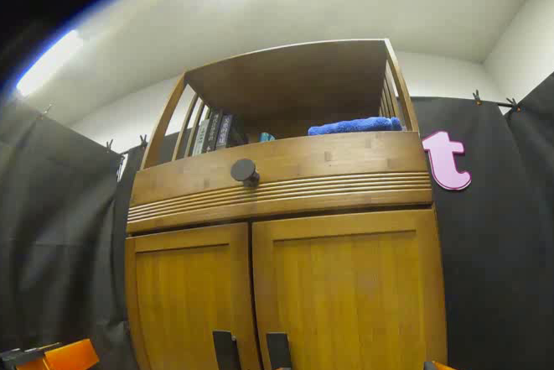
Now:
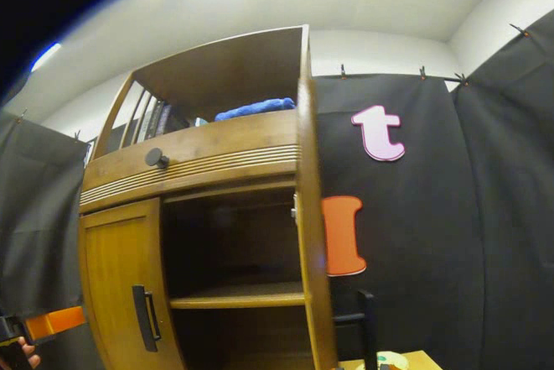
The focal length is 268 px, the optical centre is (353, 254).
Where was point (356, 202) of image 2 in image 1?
hidden
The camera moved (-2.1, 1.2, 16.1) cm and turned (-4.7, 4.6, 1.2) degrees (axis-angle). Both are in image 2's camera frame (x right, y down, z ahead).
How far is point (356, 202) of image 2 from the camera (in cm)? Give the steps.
Same point in image 1: hidden, so can't triangulate
Estimated depth ≈ 33.7 cm
